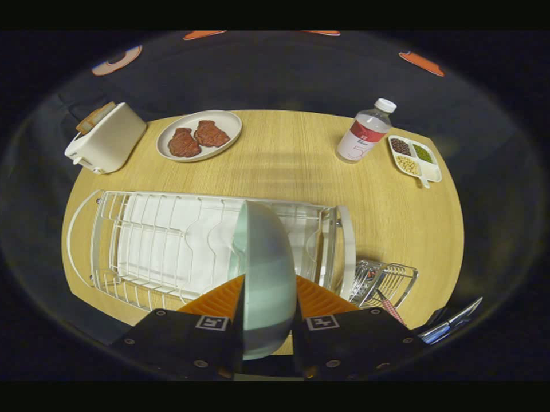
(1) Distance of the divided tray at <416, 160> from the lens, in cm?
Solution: 34.3 centimetres
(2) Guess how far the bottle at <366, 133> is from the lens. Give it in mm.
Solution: 251 millimetres
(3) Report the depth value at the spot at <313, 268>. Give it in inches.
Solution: 11.1 inches
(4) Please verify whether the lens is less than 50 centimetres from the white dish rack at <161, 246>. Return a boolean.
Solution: true
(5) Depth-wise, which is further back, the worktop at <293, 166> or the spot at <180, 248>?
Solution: the worktop at <293, 166>
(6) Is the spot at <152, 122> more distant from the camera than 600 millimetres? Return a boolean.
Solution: false
